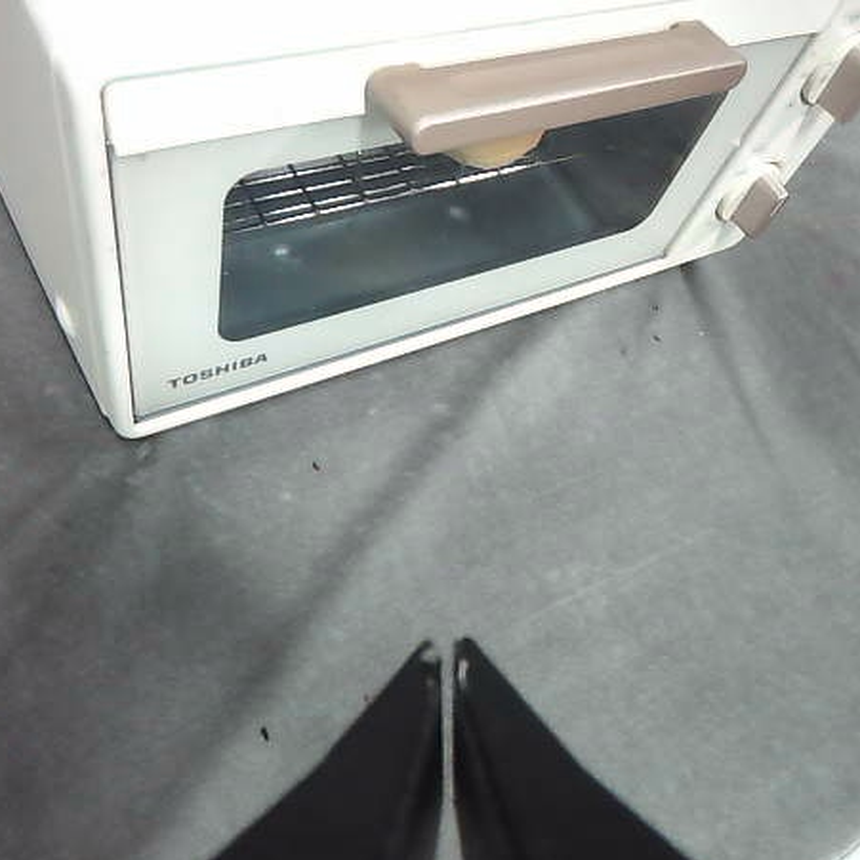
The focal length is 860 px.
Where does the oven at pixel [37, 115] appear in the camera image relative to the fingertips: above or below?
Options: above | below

above

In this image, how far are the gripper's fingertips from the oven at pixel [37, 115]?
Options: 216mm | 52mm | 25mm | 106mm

216mm

